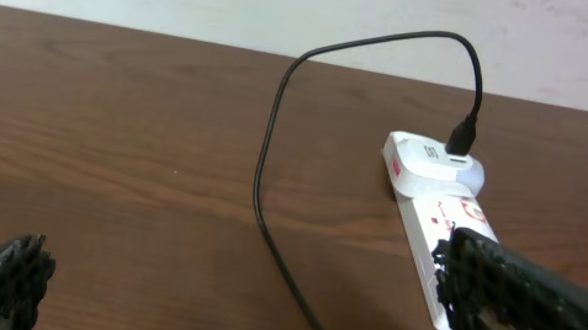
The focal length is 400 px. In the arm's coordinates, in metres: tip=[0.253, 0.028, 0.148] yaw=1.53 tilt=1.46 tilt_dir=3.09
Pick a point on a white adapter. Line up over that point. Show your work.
White adapter: pixel (438, 177)
Spot straight below the gripper: below the image
Offset right in the image: about 0.172 m
Offset up in the image: about 0.189 m
Image right, in the arm's axes = (cos(yaw), sin(yaw)) = (cos(1.53), sin(1.53)) = (0.041, 0.999)
Image up, in the arm's axes = (-sin(yaw), cos(yaw)) = (-0.999, 0.041)
Move = offset right * image right + offset up * image up = 0.172 * (0.041, 0.999) + 0.189 * (-0.999, 0.041) = (-0.182, 0.180) m
Target = tip + move = (0.253, 0.028) + (-0.182, 0.180) = (0.071, 0.208) m
Length of the move = sqrt((-0.182)^2 + 0.180^2) = 0.256 m
Lined up already (within 0.02 m)? 0.256 >= 0.02, so no
